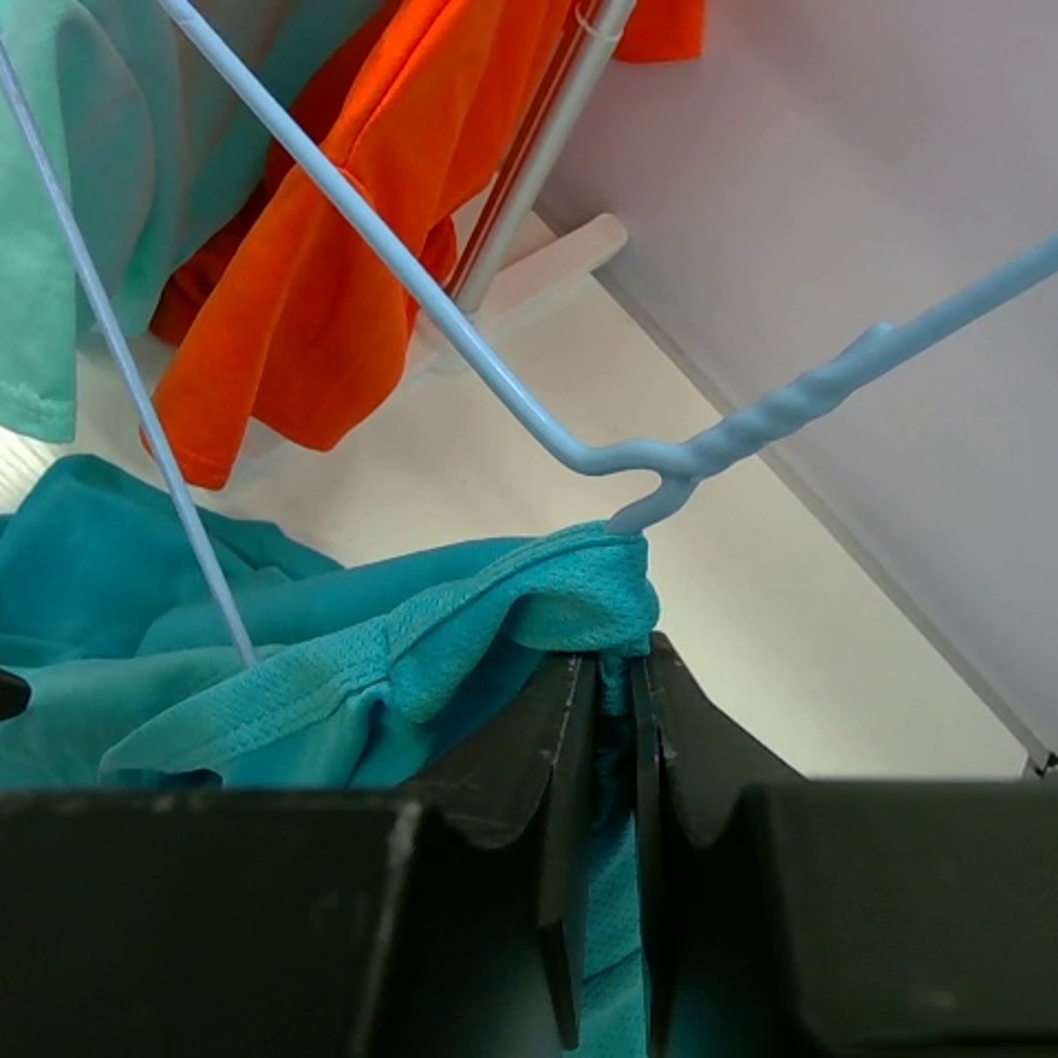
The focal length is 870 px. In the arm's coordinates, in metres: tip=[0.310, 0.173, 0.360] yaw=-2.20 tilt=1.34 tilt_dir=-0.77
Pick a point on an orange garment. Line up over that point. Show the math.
Orange garment: pixel (289, 320)
Where the gripper would land: (279, 837)
Offset right in the picture ≈ -0.053 m
Offset up in the picture ≈ 0.159 m
Picture right, in the arm's axes = (cos(yaw), sin(yaw)) = (cos(-2.20), sin(-2.20)) = (-0.589, -0.808)
Picture up, in the arm's axes = (-sin(yaw), cos(yaw)) = (0.808, -0.589)
Move = offset right × picture right + offset up × picture up = -0.053 × (-0.589, -0.808) + 0.159 × (0.808, -0.589) = (0.160, -0.051) m
New position = tip + move = (0.310, 0.173) + (0.160, -0.051) = (0.470, 0.122) m
Distance to move = √(0.160² + (-0.051)²) = 0.168 m
Already lined up (within 0.02 m)? 0.168 ≥ 0.02, so no
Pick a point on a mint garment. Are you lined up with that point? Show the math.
Mint garment: pixel (157, 148)
Where the gripper would land: (279, 837)
Offset right in the picture ≈ -0.107 m
Offset up in the picture ≈ 0.204 m
Picture right, in the arm's axes = (cos(yaw), sin(yaw)) = (cos(-2.20), sin(-2.20)) = (-0.589, -0.808)
Picture up, in the arm's axes = (-sin(yaw), cos(yaw)) = (0.808, -0.589)
Move = offset right × picture right + offset up × picture up = -0.107 × (-0.589, -0.808) + 0.204 × (0.808, -0.589) = (0.228, -0.034) m
New position = tip + move = (0.310, 0.173) + (0.228, -0.034) = (0.538, 0.139) m
Distance to move = √(0.228² + (-0.034)²) = 0.231 m
Lined up (within 0.02 m)? 0.231 ≥ 0.02, so no
